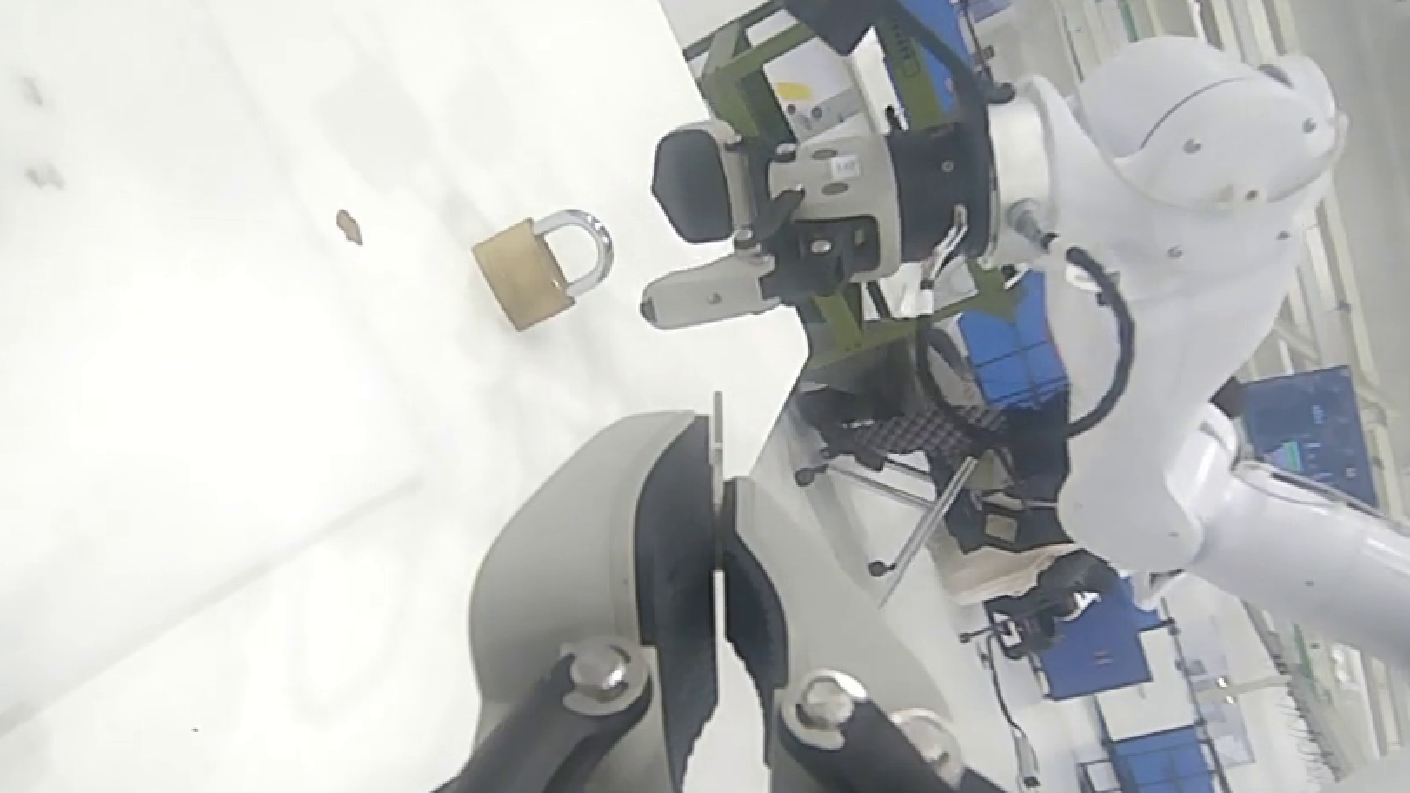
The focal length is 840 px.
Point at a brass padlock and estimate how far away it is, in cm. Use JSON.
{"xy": [518, 268], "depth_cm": 38.8}
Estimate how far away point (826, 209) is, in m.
0.344
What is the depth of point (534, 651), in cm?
10.0
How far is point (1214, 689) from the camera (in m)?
4.489
